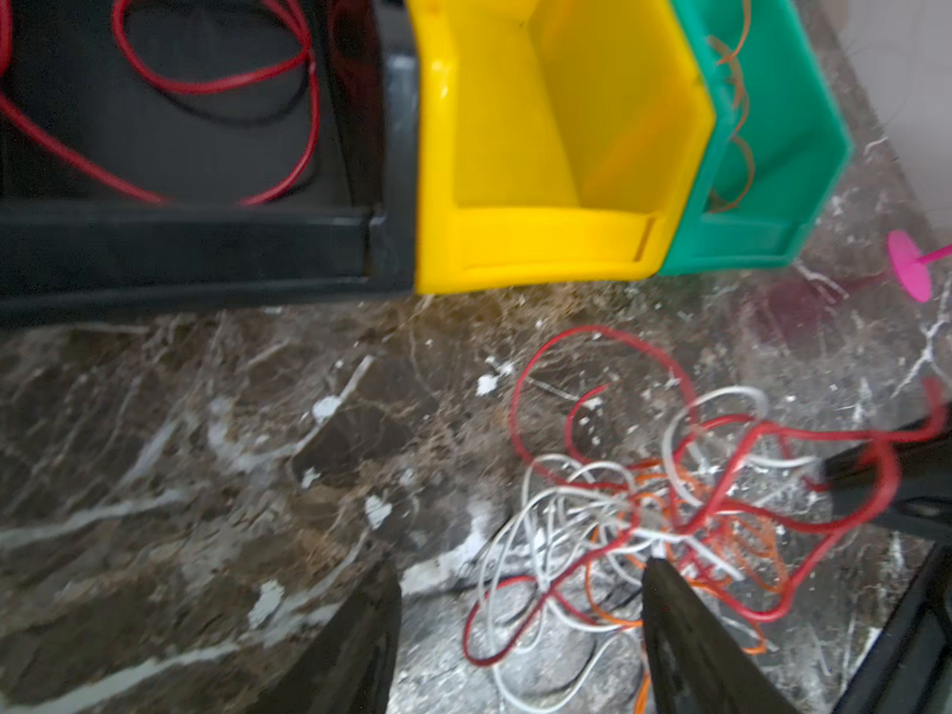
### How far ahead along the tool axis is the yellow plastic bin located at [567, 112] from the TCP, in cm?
19.6 centimeters

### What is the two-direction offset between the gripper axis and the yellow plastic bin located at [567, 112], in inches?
1.0 inches to the right, 4.0 inches up

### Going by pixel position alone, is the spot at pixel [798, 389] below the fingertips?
no

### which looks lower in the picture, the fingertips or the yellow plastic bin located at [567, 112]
the fingertips

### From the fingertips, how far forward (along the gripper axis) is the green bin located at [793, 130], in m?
0.203 meters

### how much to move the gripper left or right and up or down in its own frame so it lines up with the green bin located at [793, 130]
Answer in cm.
16.0 centimeters to the right, 9.3 centimeters up

